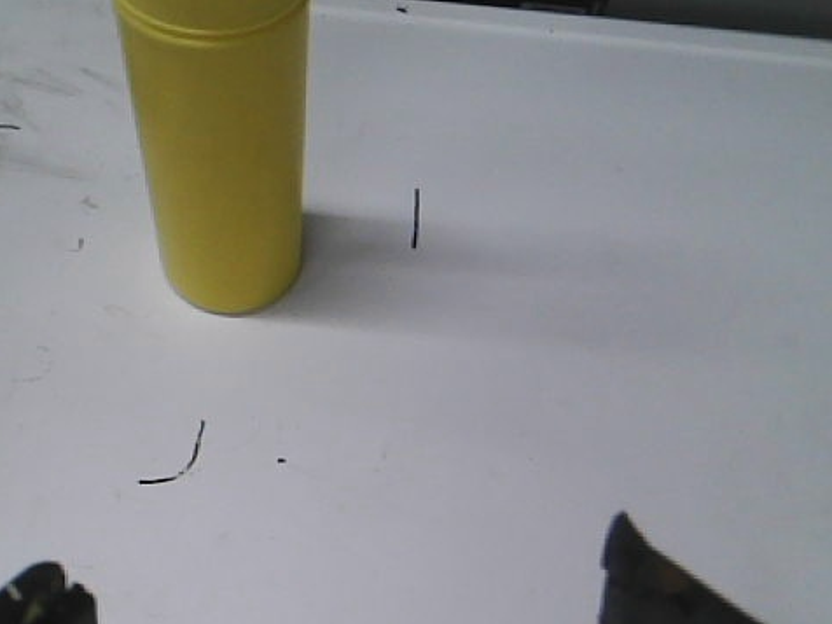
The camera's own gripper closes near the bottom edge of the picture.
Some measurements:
what's the in-plane offset to the bottle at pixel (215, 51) from the tool tip's line
A: right: 1.5 inches, up: 2.9 inches
B: left: 1.5 inches, up: 2.9 inches
C: left: 1.5 inches, down: 2.9 inches
D: right: 1.5 inches, down: 2.9 inches
Answer: B
Estimate how much forward motion is left before the fingertips draw level with the bottle.
A: 14.1 inches
B: 7.2 inches
Answer: B
